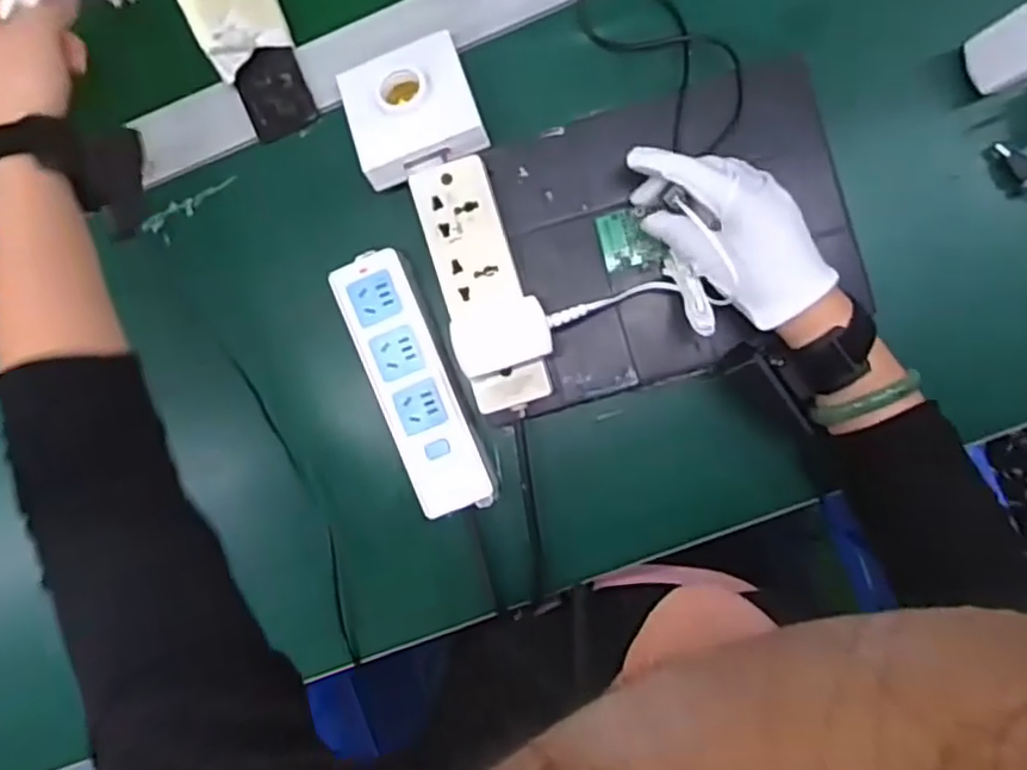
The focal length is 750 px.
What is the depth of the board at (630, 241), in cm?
52.4
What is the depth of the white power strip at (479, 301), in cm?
51.6
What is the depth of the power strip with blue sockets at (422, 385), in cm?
54.4
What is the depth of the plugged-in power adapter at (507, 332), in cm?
48.5
